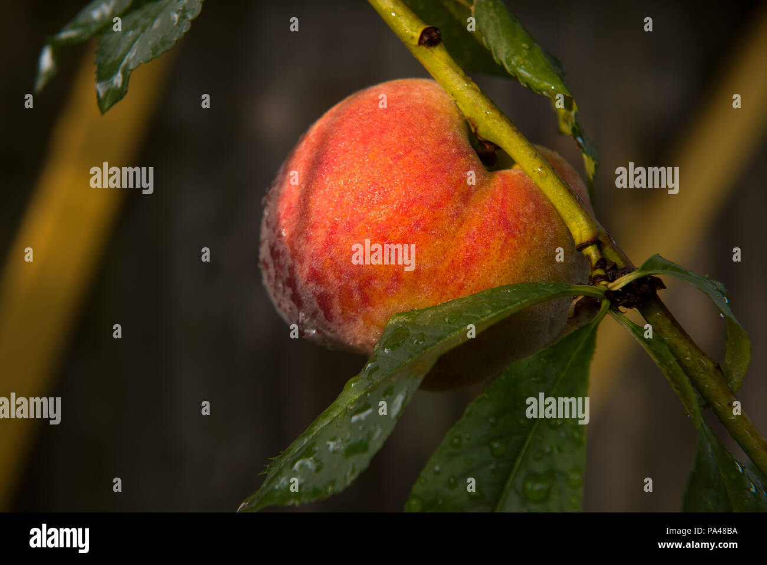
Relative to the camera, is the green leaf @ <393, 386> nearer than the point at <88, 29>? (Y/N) Y.
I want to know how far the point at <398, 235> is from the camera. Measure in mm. Roughly 193 millimetres.
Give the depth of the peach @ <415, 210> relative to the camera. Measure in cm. 19.4 centimetres from the camera.
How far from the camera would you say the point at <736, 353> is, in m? Close to 0.191 metres.
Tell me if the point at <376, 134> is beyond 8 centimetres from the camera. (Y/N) Y.
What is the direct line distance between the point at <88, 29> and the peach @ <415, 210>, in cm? My estimate is 8.0 centimetres.
